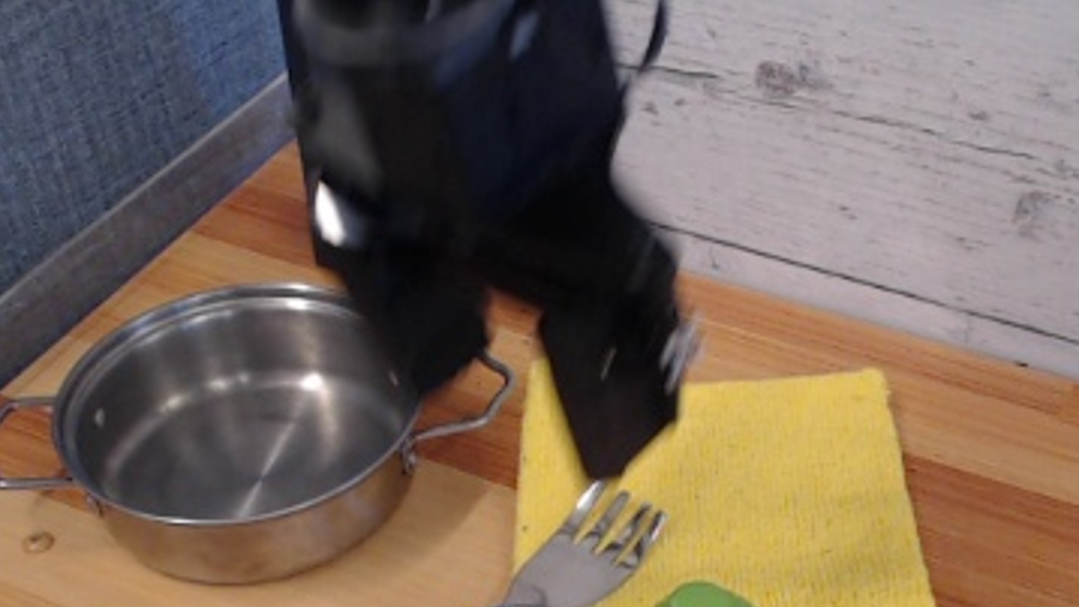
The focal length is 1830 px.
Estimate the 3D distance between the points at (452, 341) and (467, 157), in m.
0.085
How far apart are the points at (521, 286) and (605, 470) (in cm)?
4.1
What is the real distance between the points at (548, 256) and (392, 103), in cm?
4.0
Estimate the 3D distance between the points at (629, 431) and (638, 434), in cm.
0.4
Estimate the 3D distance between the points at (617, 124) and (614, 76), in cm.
1.0
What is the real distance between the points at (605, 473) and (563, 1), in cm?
9.4
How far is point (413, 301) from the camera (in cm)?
40.4
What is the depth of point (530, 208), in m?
0.352
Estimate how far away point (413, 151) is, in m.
0.343
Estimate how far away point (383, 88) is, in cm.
33.5
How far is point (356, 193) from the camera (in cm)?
38.4
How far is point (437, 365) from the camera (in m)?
0.419
